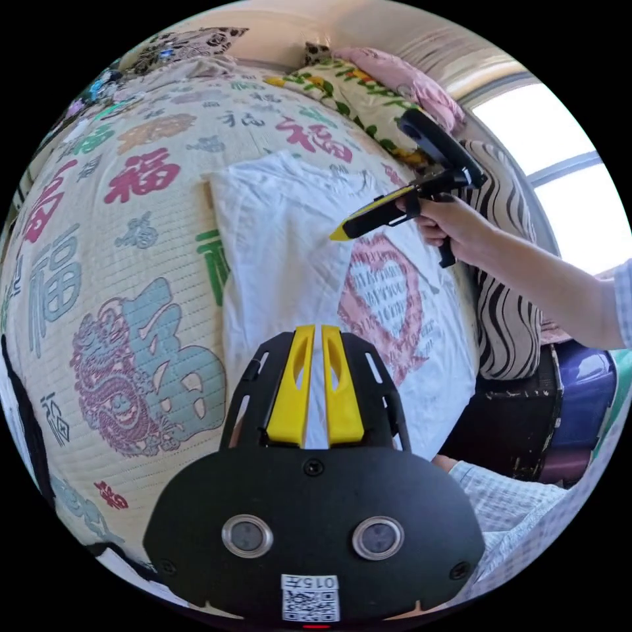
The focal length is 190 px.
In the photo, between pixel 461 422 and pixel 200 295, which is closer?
pixel 200 295

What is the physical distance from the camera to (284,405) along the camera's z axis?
72 mm

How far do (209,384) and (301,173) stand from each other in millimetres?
382

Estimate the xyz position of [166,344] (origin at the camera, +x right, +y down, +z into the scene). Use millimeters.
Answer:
(-164, 23, 156)

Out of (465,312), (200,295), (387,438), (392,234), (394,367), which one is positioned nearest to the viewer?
(387,438)

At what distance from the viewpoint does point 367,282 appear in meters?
0.304

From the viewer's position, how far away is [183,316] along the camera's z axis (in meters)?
0.171

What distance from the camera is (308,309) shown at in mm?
246

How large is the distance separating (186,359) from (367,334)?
0.814 ft

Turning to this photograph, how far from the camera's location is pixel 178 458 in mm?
134

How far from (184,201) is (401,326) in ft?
1.374

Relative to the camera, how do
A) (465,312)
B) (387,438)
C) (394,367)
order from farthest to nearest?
1. (465,312)
2. (394,367)
3. (387,438)

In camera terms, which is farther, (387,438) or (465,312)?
(465,312)

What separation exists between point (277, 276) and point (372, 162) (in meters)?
0.572

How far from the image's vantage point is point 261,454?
0.048m

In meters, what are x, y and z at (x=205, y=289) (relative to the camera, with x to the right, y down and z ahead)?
(-0.132, -0.038, 0.188)

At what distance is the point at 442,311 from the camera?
0.444 m

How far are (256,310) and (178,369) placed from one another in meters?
0.112

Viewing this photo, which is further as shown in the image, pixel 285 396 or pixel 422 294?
pixel 422 294

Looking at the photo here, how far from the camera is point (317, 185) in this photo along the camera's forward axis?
0.299 metres

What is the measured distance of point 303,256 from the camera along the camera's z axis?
256mm

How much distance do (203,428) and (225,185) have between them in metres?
0.331

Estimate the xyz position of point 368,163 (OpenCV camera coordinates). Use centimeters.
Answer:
(15.3, -50.3, 44.2)
